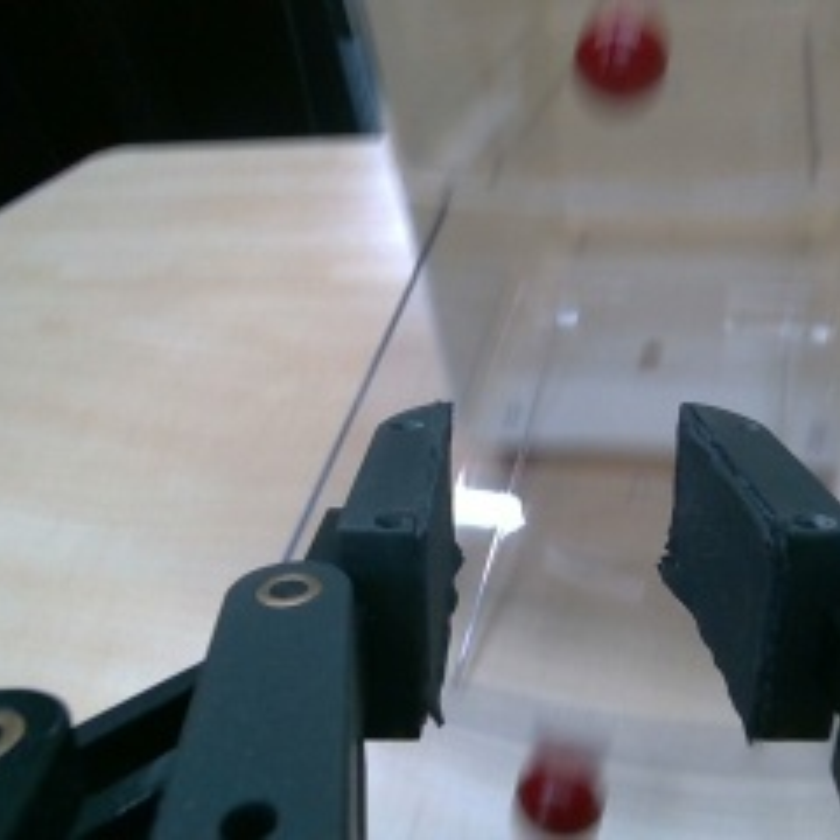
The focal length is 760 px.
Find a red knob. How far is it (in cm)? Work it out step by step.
Pixel: (558, 792)
Endpoints: (516, 791), (600, 791)
Size in the image = 600 - 516 = 84 px
True size ≈ 1.9 cm
Depth = focal length × true size / size in the image = 760 × 1.9 / 84 = 17.2 cm
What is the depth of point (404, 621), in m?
0.076
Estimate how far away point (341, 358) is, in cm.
32.3
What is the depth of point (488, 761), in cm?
18.1
